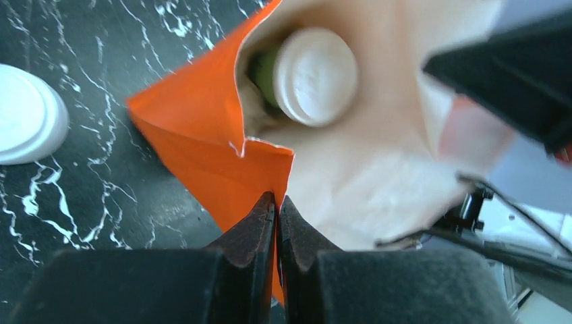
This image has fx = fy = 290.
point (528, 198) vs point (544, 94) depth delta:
498 mm
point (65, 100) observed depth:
307 mm
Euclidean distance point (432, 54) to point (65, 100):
348 mm
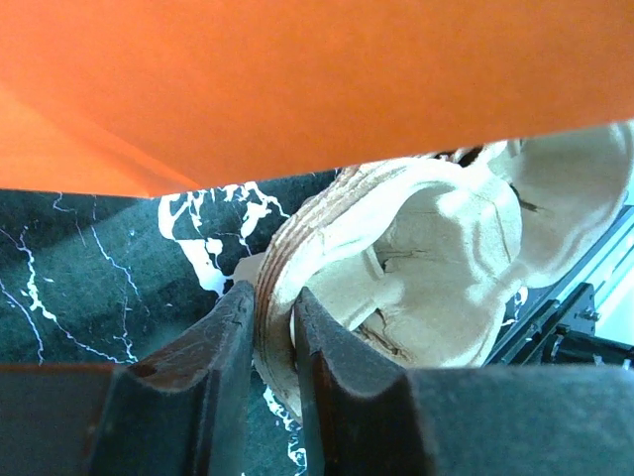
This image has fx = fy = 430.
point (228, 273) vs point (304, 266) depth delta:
52 mm
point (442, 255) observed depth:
181 mm
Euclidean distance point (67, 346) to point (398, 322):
131 mm
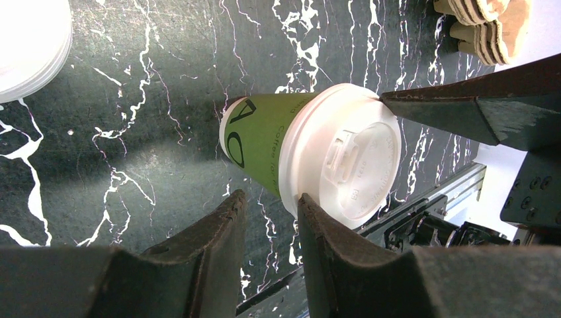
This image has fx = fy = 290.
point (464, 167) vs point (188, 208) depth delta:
363 mm
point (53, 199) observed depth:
177 mm
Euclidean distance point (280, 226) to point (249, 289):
74 mm
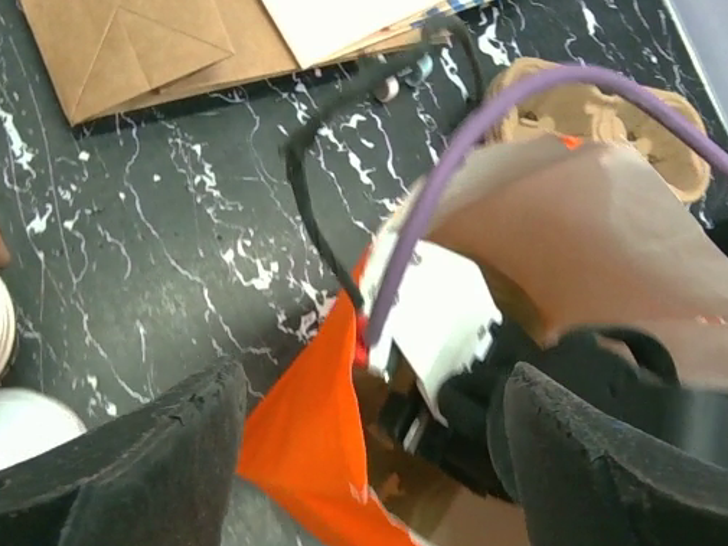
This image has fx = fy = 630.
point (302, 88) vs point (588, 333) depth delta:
303 mm
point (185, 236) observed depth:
449 mm
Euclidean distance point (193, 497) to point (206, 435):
12 mm
